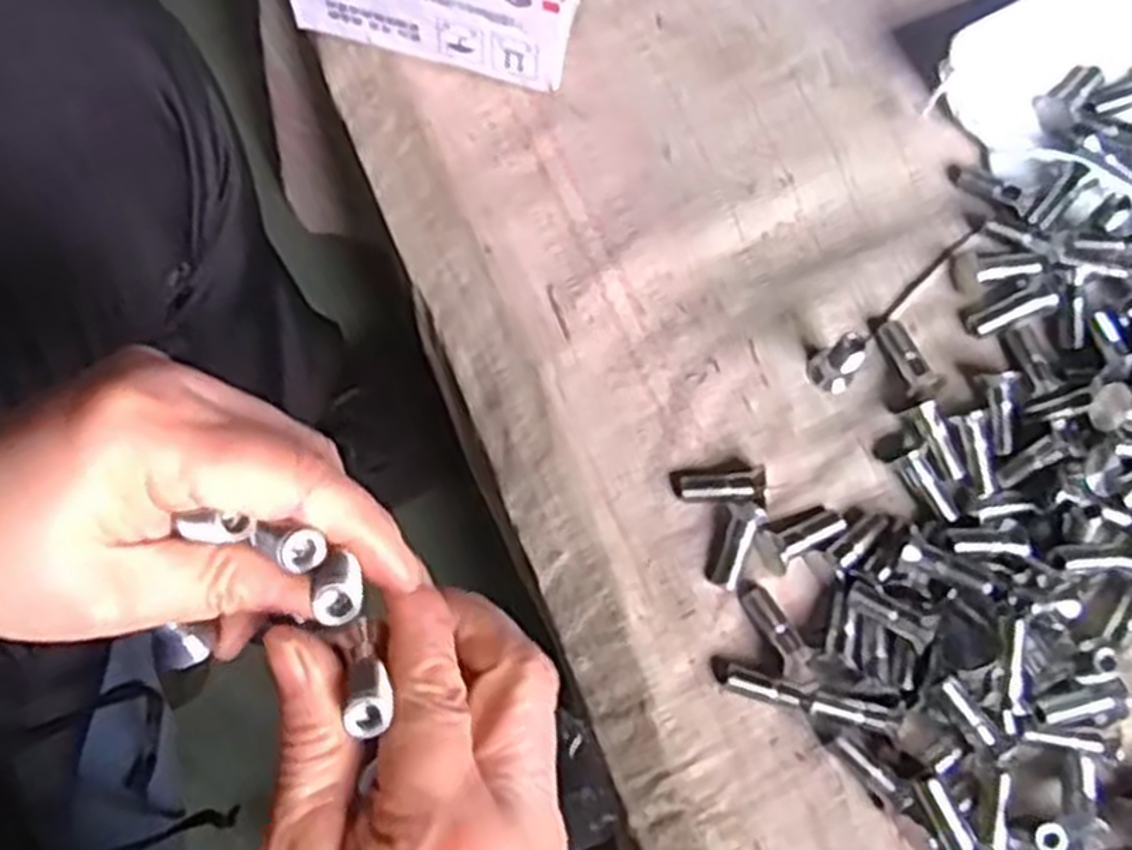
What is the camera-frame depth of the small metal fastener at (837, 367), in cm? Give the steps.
Edge pixels: (856, 332), (818, 388)
True size parallel to the image plane ≈ 2.8 cm
Apparent size = √((856 − 818)² + (388 − 332)²) = 68 px
Focal length ≈ 1060 px
Depth = focal length × true size / apparent size = 1060 × 2.8 / 68 = 43.6 cm
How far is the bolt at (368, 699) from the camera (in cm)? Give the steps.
Edge pixels: (368, 658), (368, 740)
True size parallel to the image plane ≈ 2.0 cm
Apparent size = 740 − 658 = 82 px
Depth = focal length × true size / apparent size = 1060 × 2.0 / 82 = 25.9 cm
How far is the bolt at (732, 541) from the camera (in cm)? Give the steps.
Edge pixels: (749, 501), (713, 584)
True size parallel to the image plane ≈ 3.7 cm
Apparent size = √((749 − 713)² + (584 − 501)²) = 90 px
Depth = focal length × true size / apparent size = 1060 × 3.7 / 90 = 43.6 cm
